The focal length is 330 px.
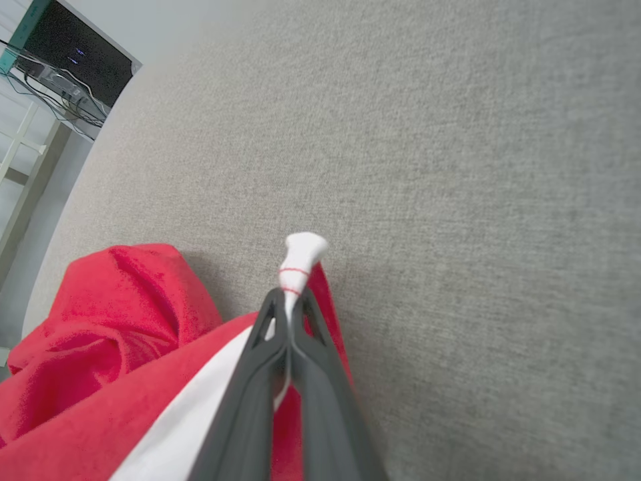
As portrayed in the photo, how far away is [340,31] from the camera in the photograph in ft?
0.585

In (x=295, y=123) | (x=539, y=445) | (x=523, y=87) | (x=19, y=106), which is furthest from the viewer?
(x=19, y=106)

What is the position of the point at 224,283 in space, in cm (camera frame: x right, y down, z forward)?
(-4.9, 2.2, 16.1)

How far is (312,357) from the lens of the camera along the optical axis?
7.4 cm

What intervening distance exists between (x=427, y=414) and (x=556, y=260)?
0.056 m

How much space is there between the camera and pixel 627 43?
9.8 centimetres

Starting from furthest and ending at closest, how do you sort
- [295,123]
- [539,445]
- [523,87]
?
[295,123] → [523,87] → [539,445]

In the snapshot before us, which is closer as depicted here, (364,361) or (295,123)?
(364,361)

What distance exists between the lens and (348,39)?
0.568 ft

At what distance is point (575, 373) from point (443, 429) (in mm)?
36

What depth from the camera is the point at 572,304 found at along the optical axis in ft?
0.290

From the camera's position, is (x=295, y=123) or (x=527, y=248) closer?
(x=527, y=248)

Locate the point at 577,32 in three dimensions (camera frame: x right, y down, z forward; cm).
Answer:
(8.2, -6.6, 10.9)

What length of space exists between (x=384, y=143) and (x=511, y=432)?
0.106 m

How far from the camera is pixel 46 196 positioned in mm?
1269

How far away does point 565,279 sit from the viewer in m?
0.091

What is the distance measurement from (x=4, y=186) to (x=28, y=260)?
13.71 inches

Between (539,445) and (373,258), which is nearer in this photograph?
(539,445)

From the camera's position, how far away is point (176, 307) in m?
0.138

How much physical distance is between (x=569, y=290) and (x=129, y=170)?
0.308 metres

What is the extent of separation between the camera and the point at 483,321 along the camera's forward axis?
9.9 cm

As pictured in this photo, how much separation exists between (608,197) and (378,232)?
6.5 centimetres

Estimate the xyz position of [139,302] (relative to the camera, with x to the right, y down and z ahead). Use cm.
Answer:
(-8.6, 2.9, 14.7)
